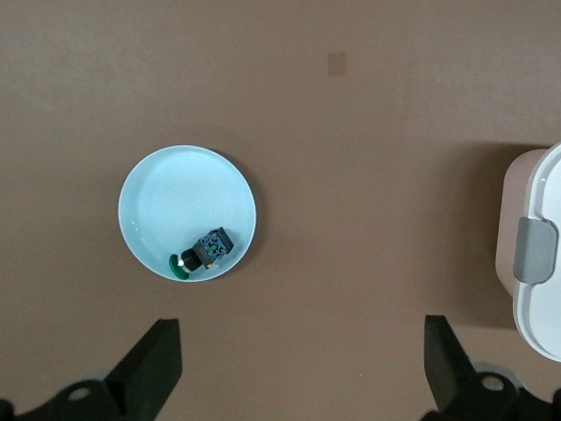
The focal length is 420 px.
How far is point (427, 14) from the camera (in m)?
0.53
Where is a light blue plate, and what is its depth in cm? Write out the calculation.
Location: (184, 191)
Edge pixels: (119, 213), (255, 213)
Span in pixels = 255 - 119 = 136 px
True span ≈ 18.5 cm
Distance = focal length · true span / span in pixels = 420 · 18.5 / 136 = 57.1 cm
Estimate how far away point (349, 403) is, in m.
0.59
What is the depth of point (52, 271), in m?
0.58
